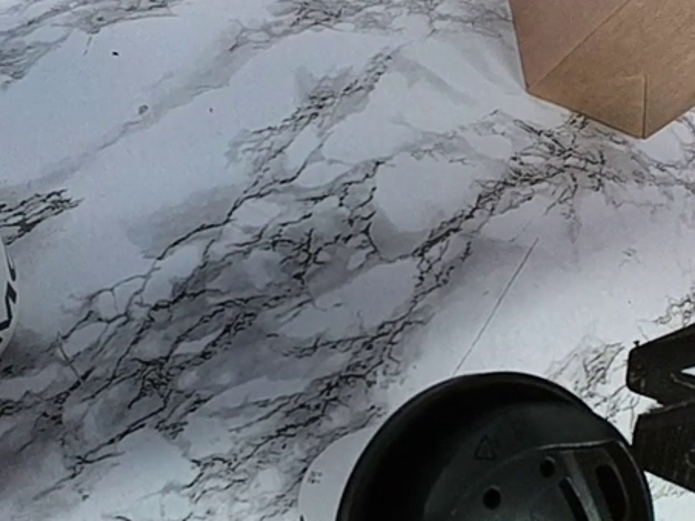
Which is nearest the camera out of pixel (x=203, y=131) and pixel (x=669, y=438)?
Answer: pixel (x=669, y=438)
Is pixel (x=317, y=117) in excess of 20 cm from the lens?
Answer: yep
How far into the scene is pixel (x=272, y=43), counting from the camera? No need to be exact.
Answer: 27 cm
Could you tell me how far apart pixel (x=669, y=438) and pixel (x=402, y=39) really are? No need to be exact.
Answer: 27 cm
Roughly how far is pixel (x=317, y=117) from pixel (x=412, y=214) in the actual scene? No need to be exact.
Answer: 7 cm
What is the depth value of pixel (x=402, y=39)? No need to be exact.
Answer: 30 cm
